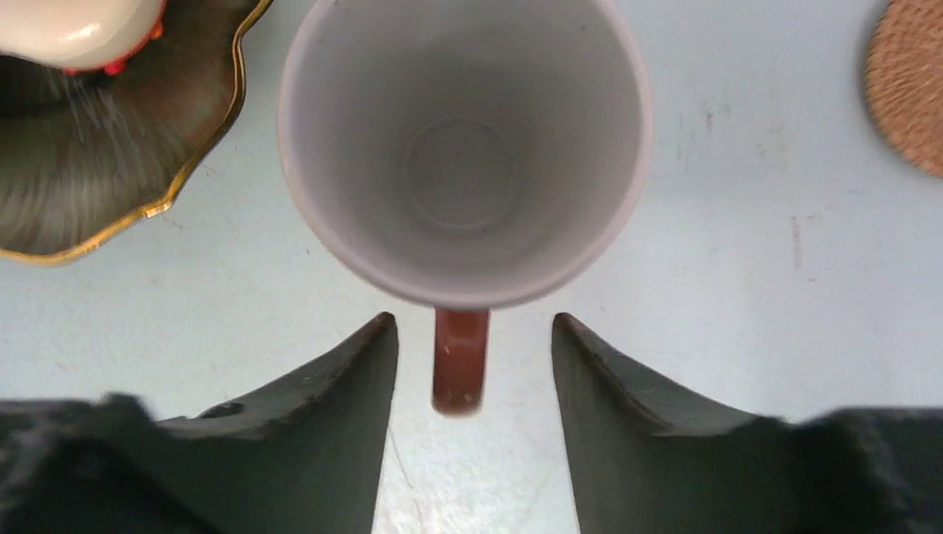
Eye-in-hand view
1. The coaster @ (x=906, y=83) lands on which side, left or right, if the image is flipped top-to-bottom?
Right
2. Would rotating the camera to the right push the coaster @ (x=906, y=83) further from the centre of view?
No
